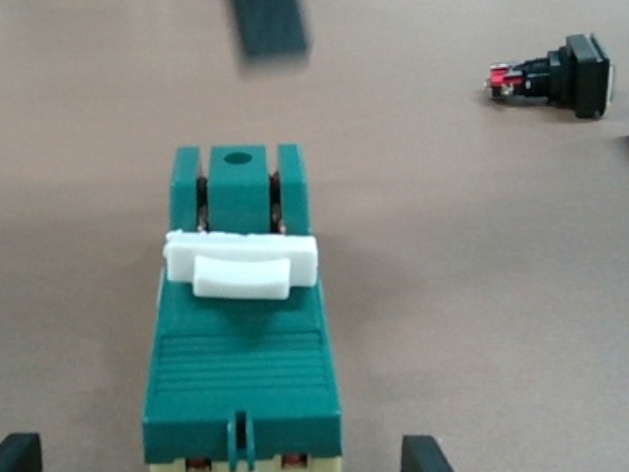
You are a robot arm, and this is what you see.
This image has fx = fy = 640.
measured depth of the load switch located at (241, 361): 14.6 cm
the point at (392, 33) depth value: 50.6 cm
the white lever located at (238, 264) depth: 15.8 cm
d(the load switch located at (241, 361), the white lever located at (238, 264)): 2.5 cm
